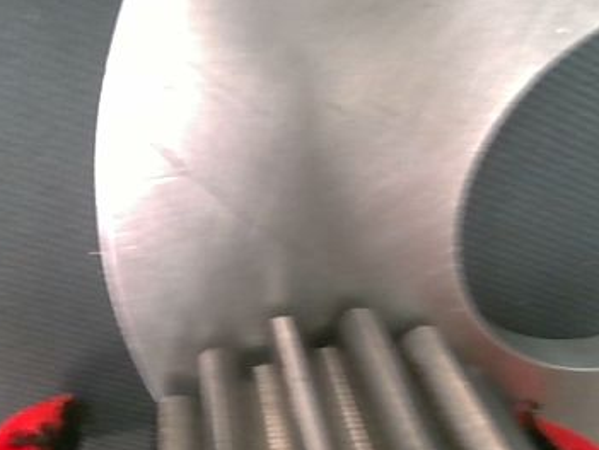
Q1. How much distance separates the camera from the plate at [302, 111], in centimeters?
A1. 7.7

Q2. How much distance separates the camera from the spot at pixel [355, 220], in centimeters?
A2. 8.4

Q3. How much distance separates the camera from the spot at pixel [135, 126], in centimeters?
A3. 7.5

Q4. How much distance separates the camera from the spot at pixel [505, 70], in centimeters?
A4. 8.2

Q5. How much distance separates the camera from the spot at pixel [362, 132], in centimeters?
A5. 8.0

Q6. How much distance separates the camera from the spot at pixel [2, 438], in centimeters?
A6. 7.8

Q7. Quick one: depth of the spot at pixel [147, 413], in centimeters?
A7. 9.3

